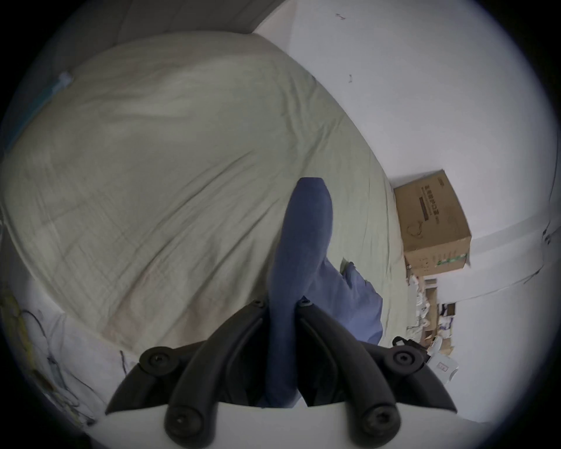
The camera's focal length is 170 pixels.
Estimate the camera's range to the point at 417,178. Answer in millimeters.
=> 1016 millimeters
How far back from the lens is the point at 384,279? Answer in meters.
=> 0.498 meters
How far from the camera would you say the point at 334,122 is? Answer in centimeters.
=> 56.4 centimeters
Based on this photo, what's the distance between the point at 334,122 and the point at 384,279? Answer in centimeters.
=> 62.8 centimeters
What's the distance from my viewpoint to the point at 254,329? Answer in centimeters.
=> 6.8 centimeters
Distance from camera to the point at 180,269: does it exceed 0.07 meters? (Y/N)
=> Y
